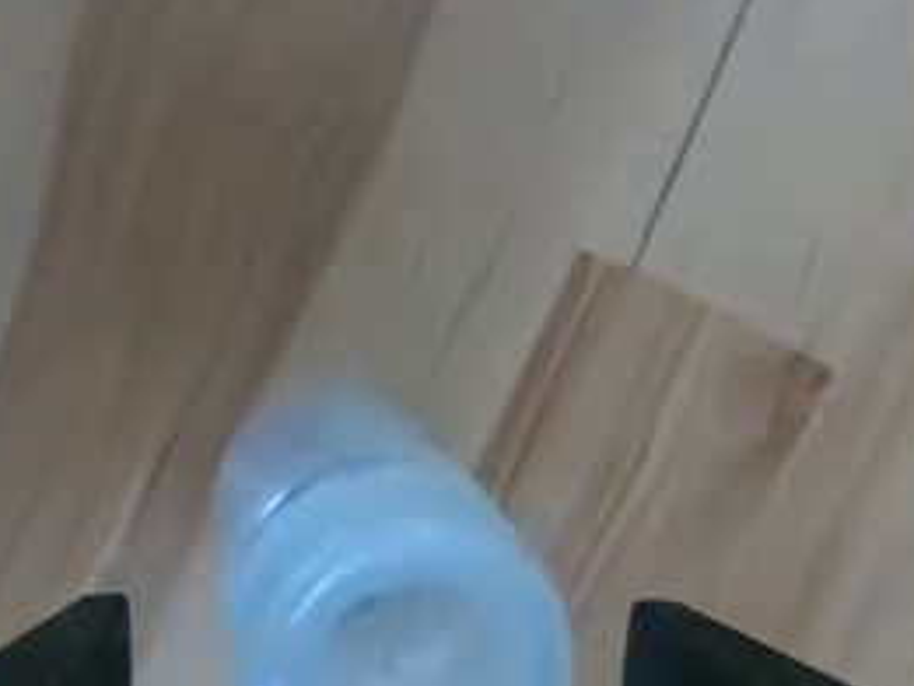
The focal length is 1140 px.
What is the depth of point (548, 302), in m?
0.16
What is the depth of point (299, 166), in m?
0.15
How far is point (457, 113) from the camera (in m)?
0.15
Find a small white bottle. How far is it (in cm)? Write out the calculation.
Location: (397, 607)
Edges: (235, 638), (544, 576)
Size in pixels = √((544 − 235)² + (638 − 576)²) = 315 px
Physical size ≈ 3.2 cm
Distance = focal length × physical size / size in pixels = 1140 × 3.2 / 315 = 11.6 cm
